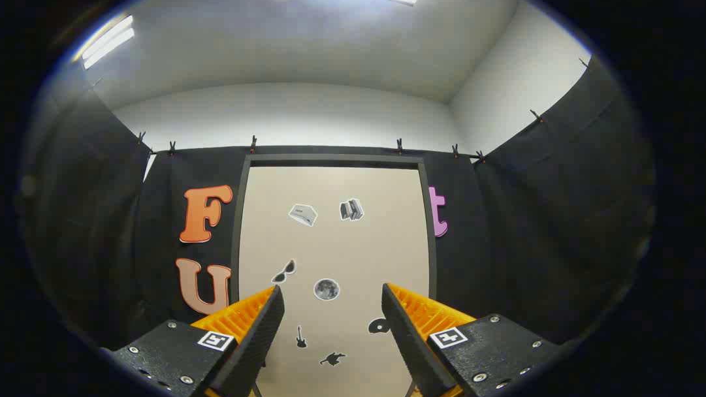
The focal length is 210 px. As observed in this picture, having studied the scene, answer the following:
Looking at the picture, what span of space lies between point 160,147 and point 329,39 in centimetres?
167.1

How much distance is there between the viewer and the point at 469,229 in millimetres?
1078

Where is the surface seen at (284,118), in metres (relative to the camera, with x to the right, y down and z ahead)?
(-0.500, -0.689, 1.437)

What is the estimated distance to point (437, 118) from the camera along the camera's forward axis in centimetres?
177.1

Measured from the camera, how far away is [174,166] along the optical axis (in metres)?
0.905

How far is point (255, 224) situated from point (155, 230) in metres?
0.942

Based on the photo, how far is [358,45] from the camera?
1.277 metres

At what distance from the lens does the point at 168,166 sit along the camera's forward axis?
2.935 feet

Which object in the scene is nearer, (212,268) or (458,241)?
(212,268)

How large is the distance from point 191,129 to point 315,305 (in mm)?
1749

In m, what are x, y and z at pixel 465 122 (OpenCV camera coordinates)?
(1.054, -0.795, 1.669)

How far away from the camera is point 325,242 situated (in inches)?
12.78

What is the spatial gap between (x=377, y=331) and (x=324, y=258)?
0.172 metres

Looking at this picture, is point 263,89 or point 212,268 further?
point 263,89

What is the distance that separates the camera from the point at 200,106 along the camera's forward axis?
53.17 inches

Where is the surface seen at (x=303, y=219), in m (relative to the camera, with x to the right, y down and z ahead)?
(-0.078, 0.039, 0.330)

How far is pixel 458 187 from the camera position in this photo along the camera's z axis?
3.855 ft

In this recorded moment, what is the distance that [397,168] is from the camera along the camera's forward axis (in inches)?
15.62

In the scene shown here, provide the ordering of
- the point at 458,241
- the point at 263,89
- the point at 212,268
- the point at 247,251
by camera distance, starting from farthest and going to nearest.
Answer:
the point at 263,89 → the point at 458,241 → the point at 212,268 → the point at 247,251

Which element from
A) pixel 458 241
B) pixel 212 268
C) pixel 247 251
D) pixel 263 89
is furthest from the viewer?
pixel 263 89

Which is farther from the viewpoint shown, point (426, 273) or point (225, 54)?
point (225, 54)

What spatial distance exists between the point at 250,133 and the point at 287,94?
559mm

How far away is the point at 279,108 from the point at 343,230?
1538 mm
